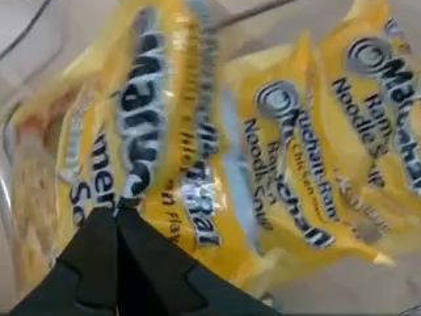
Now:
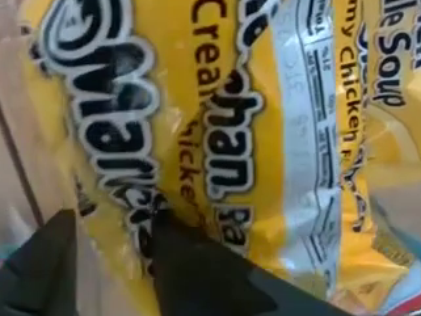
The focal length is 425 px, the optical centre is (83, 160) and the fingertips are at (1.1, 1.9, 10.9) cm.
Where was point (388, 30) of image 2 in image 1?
[255, 185]
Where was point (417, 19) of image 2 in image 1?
[268, 178]
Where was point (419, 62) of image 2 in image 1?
[272, 201]
